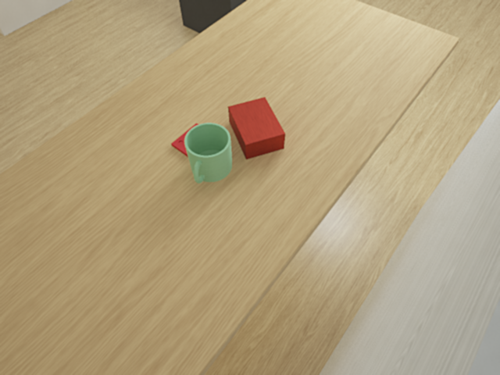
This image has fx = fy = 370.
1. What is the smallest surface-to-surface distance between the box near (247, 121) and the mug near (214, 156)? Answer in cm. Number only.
3.0
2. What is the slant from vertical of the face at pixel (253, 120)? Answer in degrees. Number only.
90
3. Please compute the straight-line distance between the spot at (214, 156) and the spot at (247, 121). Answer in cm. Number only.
14.1
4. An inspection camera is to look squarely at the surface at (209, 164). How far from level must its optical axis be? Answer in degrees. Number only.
1
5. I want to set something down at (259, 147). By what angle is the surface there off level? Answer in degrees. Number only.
90
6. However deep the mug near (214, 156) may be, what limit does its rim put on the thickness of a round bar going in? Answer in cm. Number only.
8.3
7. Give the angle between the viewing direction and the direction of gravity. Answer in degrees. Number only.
34
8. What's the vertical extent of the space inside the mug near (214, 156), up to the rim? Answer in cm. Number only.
8.0
